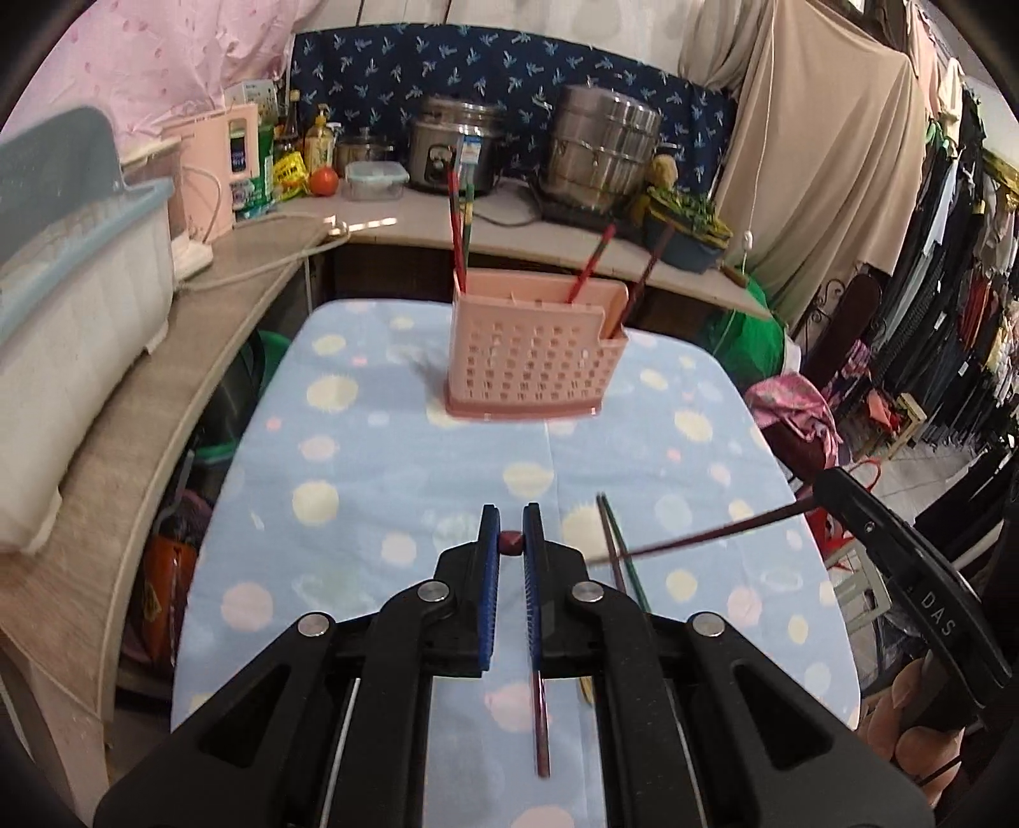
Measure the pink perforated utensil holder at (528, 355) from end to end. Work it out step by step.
Real size ≈ 15.7 cm
Endpoints: (532, 418), (543, 274)
Size in the image = √((543 − 532)² + (418 − 274)²) = 144 px
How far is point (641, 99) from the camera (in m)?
0.896
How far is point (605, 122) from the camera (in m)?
0.692
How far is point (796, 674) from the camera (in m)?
0.250
